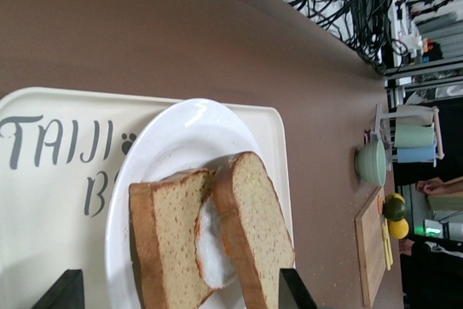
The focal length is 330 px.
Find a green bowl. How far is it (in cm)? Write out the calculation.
Pixel: (369, 159)
Edges: (371, 142), (371, 183)
Apparent size = 183 - 142 = 41 px
Physical size: about 10.4 cm
Distance from the camera = focal length * physical size / apparent size = 330 * 10.4 / 41 = 83.7 cm
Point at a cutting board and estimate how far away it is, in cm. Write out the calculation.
Pixel: (369, 219)
Edges: (369, 197), (373, 303)
Apparent size = sqrt((373 - 369)^2 + (303 - 197)^2) = 106 px
Physical size: about 27.7 cm
Distance from the camera = focal length * physical size / apparent size = 330 * 27.7 / 106 = 86.2 cm
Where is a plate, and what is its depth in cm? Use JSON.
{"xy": [197, 130], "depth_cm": 29.9}
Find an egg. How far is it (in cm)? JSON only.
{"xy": [216, 266], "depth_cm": 28.7}
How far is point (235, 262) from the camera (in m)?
0.28
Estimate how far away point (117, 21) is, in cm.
26.3
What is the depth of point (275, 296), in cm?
29.5
